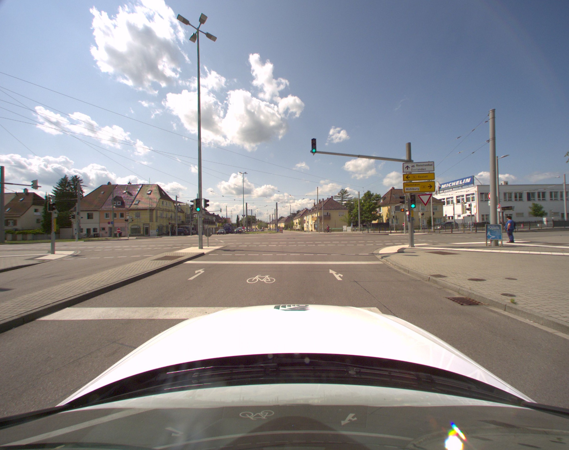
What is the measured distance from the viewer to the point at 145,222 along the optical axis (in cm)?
4823

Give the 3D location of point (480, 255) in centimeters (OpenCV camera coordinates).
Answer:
(790, 129, 877)

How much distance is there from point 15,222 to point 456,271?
254ft

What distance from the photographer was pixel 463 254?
9.21 metres

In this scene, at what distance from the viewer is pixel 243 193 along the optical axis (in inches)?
1955

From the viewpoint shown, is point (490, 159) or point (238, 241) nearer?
point (490, 159)

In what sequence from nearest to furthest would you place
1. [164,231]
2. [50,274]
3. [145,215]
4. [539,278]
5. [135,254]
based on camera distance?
[539,278] < [50,274] < [135,254] < [145,215] < [164,231]

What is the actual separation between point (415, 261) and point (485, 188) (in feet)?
198

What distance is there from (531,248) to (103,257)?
71.8ft

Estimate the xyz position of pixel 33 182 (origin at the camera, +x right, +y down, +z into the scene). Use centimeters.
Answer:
(-2450, -391, 2041)

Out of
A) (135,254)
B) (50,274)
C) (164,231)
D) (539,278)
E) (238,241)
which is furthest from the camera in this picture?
(164,231)

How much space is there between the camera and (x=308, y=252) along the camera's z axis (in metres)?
11.7

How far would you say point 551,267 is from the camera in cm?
620

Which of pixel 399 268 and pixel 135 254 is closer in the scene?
pixel 399 268

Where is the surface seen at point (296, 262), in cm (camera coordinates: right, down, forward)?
(34, 156, 879)

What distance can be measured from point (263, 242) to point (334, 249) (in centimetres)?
660

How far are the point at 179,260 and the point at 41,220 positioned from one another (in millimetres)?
70079

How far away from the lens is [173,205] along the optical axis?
56871 mm

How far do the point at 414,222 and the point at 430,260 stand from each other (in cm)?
4673

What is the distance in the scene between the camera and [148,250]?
45.9 feet

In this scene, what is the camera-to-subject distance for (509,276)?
18.1ft

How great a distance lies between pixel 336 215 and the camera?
63362mm

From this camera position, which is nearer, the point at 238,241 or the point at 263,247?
the point at 263,247
